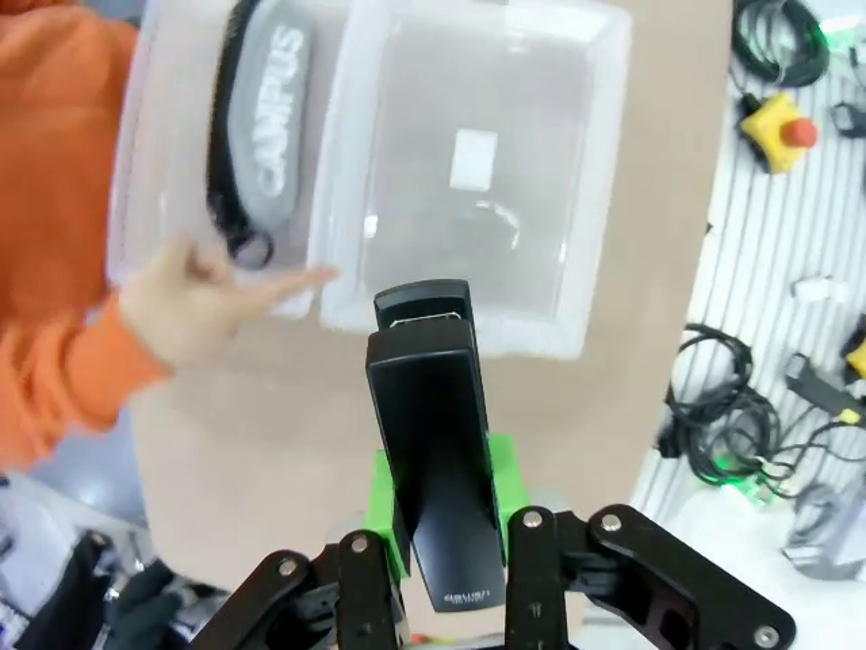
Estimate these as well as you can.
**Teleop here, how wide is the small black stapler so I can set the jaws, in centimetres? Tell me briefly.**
About 2.6 cm across.

